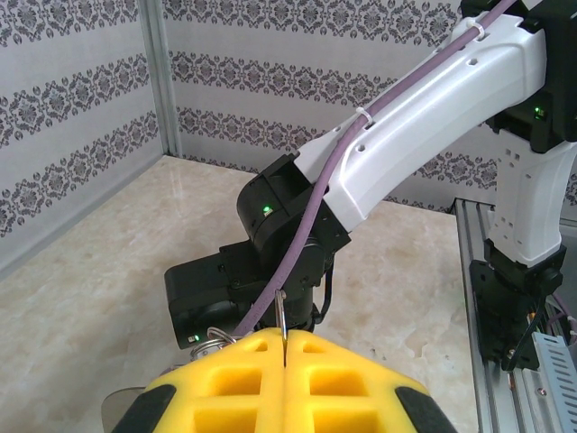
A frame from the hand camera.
Operator: 1.2 m: is the point at x=523, y=326 farther than that from the camera? Return a boolean.
Robot: false
Operator: 0.3 m: is the point at x=532, y=337 farther than that from the camera? Return a boolean.
Robot: true
Operator: 1 m: is the point at x=387, y=209 farther than that from the camera? Return a boolean.
Robot: false
Operator: 2 m: is the point at x=315, y=73 farther than that from the camera? Return a boolean.
Robot: false
Operator: 0.6 m: is the point at x=286, y=175 farther than that from the camera? Return a boolean.
Robot: false
